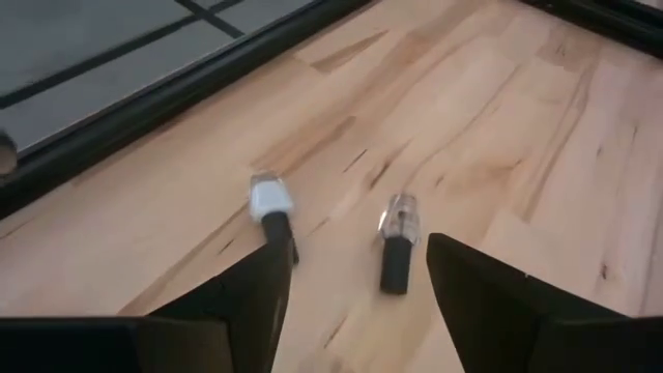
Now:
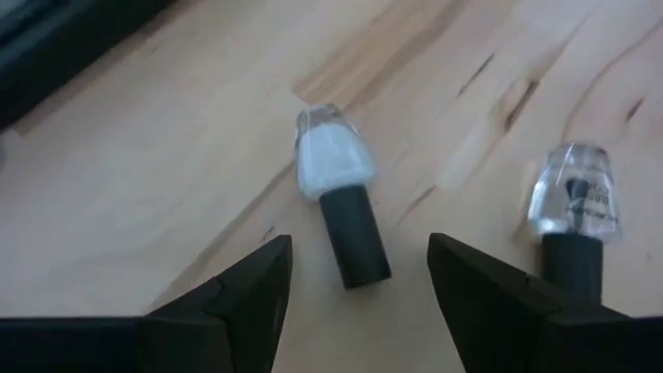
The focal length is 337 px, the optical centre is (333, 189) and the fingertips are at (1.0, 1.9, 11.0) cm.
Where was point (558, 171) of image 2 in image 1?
[393, 207]
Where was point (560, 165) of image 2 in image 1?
[395, 204]
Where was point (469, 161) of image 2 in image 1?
[349, 204]
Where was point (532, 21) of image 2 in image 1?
[390, 133]
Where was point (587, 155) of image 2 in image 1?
[408, 200]
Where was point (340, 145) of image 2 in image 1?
[275, 191]
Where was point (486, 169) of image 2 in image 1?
[358, 208]
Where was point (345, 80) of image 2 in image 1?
[280, 160]
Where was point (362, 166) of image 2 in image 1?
[286, 201]
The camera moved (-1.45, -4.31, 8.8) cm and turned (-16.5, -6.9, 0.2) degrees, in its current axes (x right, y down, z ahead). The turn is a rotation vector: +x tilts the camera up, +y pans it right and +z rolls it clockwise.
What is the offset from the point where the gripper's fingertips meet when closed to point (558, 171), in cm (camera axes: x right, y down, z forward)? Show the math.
Same point in image 1: (393, 207)
Lens distortion: small
Corrected for the turn = (393, 207) rotated by (16.5, 6.9, -0.2) degrees = (438, 107)
Shift in x = 438 − 558 = -120 px
Pixels from centre = 438 − 333 = 105 px
Depth = (focal length × move right − pixels from centre × move ahead) ÷ shift = (337 × (-1.45) − 105 × 8.8) ÷ (-120) = (-488.65 − 924) ÷ (-120) = -1412.65 ÷ (-120) = 11.8 cm
Right of the camera = (x − centre x) × depth ÷ focal length = (558 − 333) × 11.8 ÷ 337 = 7.9 cm
Down from the camera = (y − centre y) × depth ÷ focal length = (171 − 189) × 11.8 ÷ 337 = -0.6 cm
From the fingertips = (right, down, depth) − fingertips = (7.9, -0.6, 11.8) − (1.0, 1.9, 11.0) = (6.9, -2.5, 0.8) cm
Between the fingers? no
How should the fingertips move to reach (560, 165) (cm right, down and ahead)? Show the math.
Same point in image 1: (395, 204)
Lens distortion: small
Corrected for the turn = (395, 204) rotated by (16.5, 6.9, -0.2) degrees = (441, 104)
Shift in x = 441 − 560 = -119 px
Pixels from centre = 441 − 333 = 108 px
Depth = (focal length × move right − pixels from centre × move ahead) ÷ shift = (337 × (-1.45) − 108 × 8.8) ÷ (-119) = (-488.65 − 950.4) ÷ (-119) = -1439.05 ÷ (-119) = 12.1 cm
Right of the camera ≈ 8.3 cm
Down from the camera ≈ -0.9 cm
From the fingertips = (right, down, depth) − fingertips = (8.3, -0.9, 12.1) − (1.0, 1.9, 11.0) = (7.3, -2.8, 1.1) cm
Between the fingers? no
